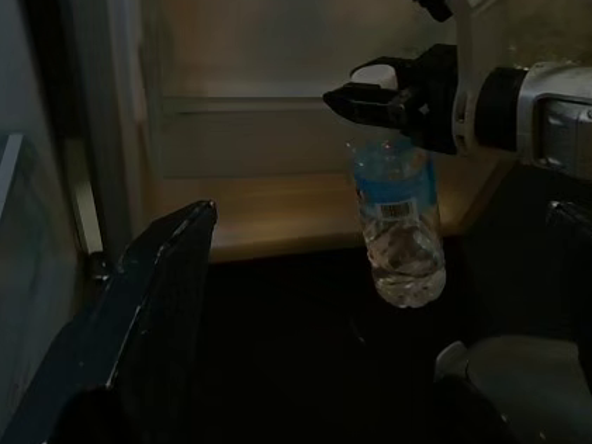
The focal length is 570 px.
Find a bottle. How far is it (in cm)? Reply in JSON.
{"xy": [391, 169], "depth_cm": 41.9}
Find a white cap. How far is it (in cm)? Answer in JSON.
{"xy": [381, 75], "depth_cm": 39.1}
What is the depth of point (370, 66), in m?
0.407
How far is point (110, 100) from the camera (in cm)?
50.1
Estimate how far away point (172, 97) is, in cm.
51.1
